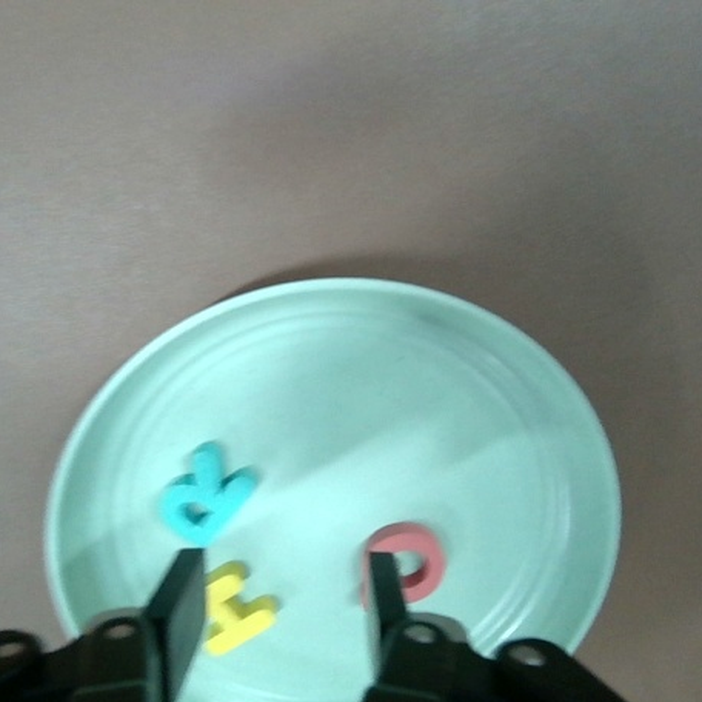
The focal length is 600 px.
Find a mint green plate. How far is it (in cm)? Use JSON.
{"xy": [334, 387], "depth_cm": 21.2}
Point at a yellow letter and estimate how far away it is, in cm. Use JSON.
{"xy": [234, 608], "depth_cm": 23.3}
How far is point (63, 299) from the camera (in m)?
0.20
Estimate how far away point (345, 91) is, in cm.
19.0
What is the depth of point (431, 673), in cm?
10.3
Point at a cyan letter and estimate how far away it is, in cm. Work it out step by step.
Position in the image: (207, 493)
Opposite edges: (174, 534), (224, 471)
Size in pixels = √((224 − 174)² + (534 − 471)²) = 80 px
Real size ≈ 3.0 cm
Depth = focal length × real size / size in pixels = 600 × 3.0 / 80 = 22.5 cm
